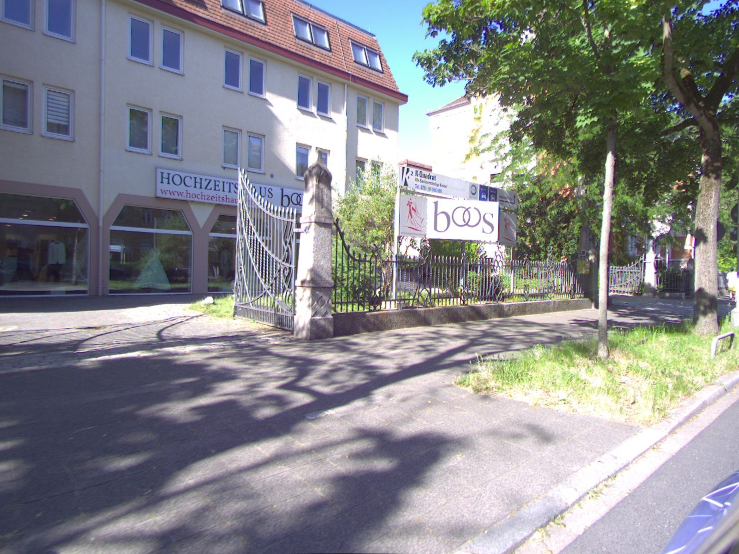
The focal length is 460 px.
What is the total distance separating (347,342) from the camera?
743 cm

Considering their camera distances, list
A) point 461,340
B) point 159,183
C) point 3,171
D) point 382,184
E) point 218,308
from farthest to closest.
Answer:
point 159,183
point 3,171
point 382,184
point 218,308
point 461,340

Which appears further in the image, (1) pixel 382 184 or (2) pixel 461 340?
(1) pixel 382 184

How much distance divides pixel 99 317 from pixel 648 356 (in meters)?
10.1

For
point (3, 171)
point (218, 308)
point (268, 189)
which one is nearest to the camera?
point (218, 308)

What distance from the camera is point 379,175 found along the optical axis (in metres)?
12.3

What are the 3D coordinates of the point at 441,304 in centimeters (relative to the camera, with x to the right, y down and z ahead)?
(188, 69, 1214)

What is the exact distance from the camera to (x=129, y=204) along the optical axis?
15.6 meters

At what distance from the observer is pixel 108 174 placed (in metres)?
15.1

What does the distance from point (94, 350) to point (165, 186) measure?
11.6 metres

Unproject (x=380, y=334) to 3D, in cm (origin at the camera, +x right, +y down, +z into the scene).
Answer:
(20, 100, 834)

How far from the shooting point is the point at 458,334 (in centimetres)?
867

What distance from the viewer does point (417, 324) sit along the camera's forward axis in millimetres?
9483

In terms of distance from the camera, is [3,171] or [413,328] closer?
[413,328]

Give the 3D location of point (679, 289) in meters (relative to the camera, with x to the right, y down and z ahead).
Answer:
(15.08, 0.57, 23.08)

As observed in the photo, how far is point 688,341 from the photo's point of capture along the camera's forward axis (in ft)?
27.2

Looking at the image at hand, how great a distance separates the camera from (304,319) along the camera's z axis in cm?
770

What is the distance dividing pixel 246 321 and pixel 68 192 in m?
9.48

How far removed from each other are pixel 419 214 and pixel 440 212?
0.64 m

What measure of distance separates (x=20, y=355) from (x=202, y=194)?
41.0 feet

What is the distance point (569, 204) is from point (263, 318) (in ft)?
63.3

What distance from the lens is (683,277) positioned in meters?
23.0

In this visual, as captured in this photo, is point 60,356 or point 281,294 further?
point 281,294
